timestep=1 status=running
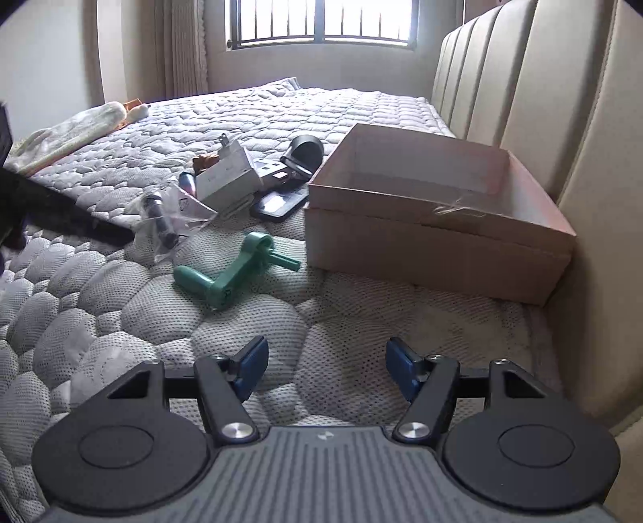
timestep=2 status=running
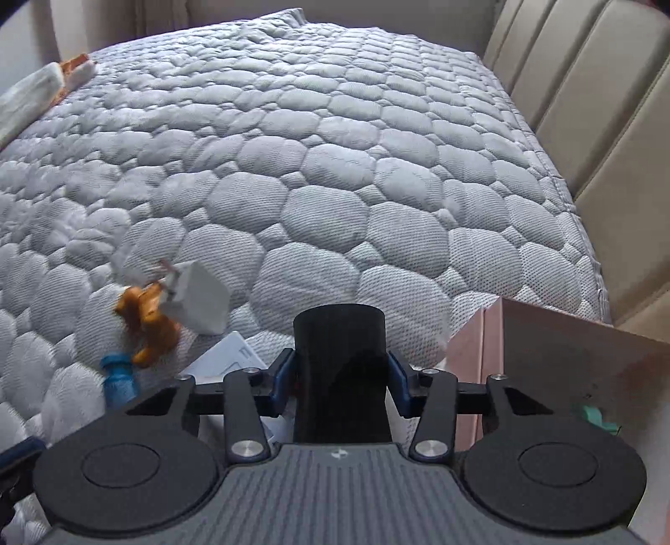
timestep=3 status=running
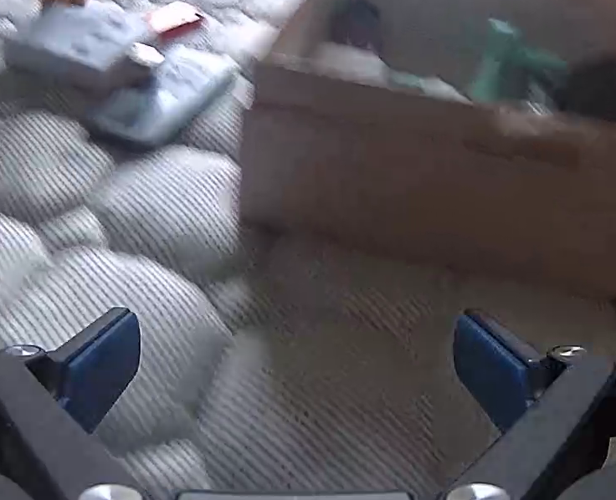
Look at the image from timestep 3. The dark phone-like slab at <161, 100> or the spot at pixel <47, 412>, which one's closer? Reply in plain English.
When the spot at pixel <47, 412> and the dark phone-like slab at <161, 100> are compared by distance to the camera, the closer is the spot at pixel <47, 412>.
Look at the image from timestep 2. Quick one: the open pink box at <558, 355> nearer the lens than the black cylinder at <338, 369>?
No
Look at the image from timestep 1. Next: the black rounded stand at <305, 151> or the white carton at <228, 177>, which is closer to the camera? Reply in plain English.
Looking at the black rounded stand at <305, 151> and the white carton at <228, 177>, what sits nearer the lens is the white carton.
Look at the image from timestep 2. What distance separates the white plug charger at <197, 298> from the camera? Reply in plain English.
The estimated depth of the white plug charger at <197, 298> from the camera is 166 millimetres.
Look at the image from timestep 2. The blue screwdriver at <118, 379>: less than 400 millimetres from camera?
Yes
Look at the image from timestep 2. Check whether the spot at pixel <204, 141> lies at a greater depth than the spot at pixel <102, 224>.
Yes
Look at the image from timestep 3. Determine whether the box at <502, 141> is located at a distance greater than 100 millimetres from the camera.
Yes
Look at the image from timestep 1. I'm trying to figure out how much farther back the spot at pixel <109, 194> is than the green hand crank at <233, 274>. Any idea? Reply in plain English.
The depth of the spot at pixel <109, 194> exceeds that of the green hand crank at <233, 274> by 149 millimetres.
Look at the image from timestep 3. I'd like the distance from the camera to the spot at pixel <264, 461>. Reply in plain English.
Seen from the camera, the spot at pixel <264, 461> lies at a depth of 169 millimetres.
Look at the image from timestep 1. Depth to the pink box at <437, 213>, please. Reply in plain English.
The pink box at <437, 213> has a depth from the camera of 174 millimetres.
